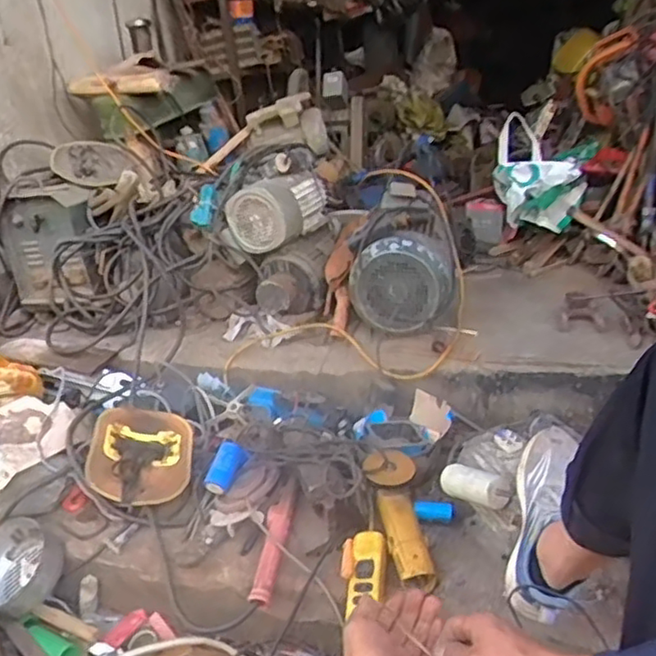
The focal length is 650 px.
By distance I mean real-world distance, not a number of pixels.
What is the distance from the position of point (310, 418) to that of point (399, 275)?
408 millimetres

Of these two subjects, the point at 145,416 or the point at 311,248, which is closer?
the point at 145,416

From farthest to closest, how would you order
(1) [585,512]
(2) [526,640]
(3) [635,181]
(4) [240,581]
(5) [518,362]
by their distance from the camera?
(3) [635,181]
(5) [518,362]
(4) [240,581]
(1) [585,512]
(2) [526,640]

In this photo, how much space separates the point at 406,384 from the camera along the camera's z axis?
5.060ft

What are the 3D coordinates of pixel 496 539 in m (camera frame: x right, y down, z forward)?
(0.307, 0.384, 1.192)

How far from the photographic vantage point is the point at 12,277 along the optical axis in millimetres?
2128

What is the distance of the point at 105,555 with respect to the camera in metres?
1.327

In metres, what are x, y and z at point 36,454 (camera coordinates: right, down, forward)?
(-0.641, 0.278, 1.439)

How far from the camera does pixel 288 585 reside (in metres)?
1.195

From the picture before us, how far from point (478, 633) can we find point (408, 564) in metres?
0.539

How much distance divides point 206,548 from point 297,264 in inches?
31.54

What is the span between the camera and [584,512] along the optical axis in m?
0.770

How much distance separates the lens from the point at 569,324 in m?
1.595

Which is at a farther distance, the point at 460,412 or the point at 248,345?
the point at 248,345

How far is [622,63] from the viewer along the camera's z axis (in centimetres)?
200.7

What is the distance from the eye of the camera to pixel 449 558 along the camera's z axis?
4.008 feet

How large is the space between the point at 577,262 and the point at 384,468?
1056 mm

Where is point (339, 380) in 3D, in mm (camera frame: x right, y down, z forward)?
(30, 130, 1634)

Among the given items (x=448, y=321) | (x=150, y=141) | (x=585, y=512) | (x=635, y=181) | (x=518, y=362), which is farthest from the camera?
(x=150, y=141)

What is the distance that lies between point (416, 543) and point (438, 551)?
0.307 feet

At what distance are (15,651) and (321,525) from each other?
0.617 m

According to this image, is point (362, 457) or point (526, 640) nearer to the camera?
point (526, 640)

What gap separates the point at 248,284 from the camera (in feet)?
6.107
